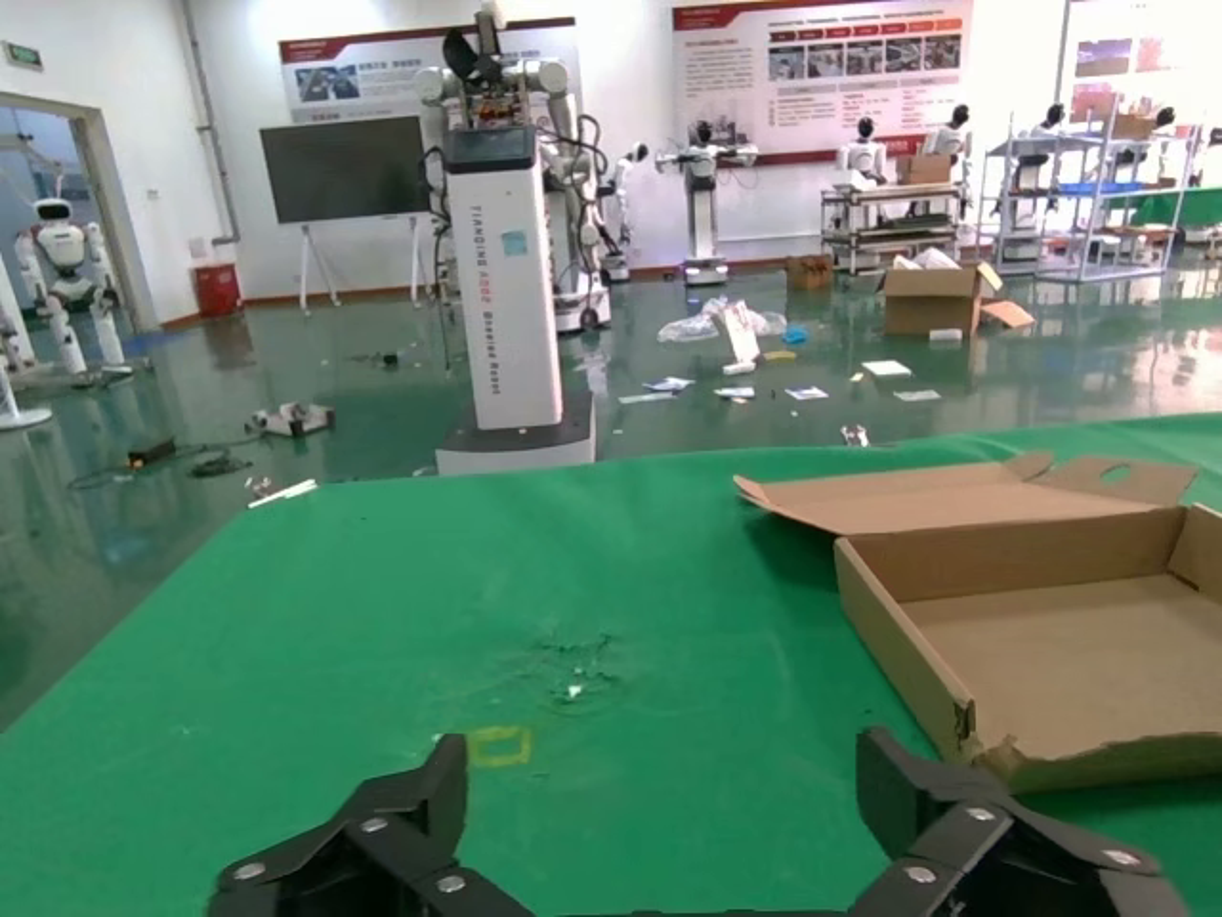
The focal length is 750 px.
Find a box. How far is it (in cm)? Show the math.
Position in the image: (913, 170)
Edges: (898, 170), (949, 170)
Apparent size = 949 − 898 = 51 px
True size ≈ 36.8 cm
Depth = focal length × true size / apparent size = 750 × 36.8 / 51 = 541.2 cm
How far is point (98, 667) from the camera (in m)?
0.53
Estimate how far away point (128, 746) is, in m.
0.45
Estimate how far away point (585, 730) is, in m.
0.43
